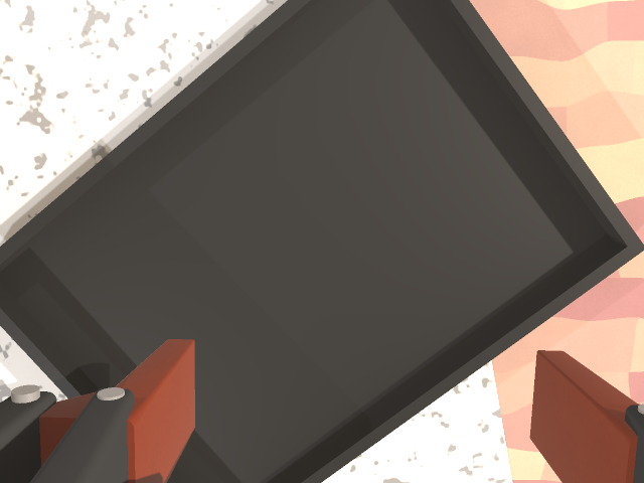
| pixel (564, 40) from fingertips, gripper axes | right 86 mm, up 104 mm and forward 106 mm |
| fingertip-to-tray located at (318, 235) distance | 109 mm |
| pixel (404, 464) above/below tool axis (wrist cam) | down 82 mm |
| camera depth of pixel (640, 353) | 257 mm |
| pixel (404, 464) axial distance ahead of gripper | 113 mm |
